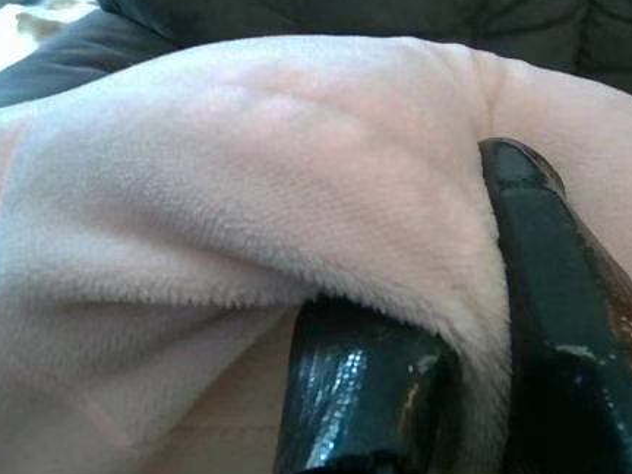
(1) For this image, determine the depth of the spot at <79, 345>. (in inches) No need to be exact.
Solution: Approximately 3in
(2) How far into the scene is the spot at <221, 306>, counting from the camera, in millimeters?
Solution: Approximately 68mm
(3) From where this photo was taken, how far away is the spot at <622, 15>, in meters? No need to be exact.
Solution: Approximately 0.70m
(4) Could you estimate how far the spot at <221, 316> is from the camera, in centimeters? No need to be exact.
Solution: Approximately 7cm
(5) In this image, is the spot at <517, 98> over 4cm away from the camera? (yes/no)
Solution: Yes
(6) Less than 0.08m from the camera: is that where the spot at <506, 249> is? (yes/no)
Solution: Yes
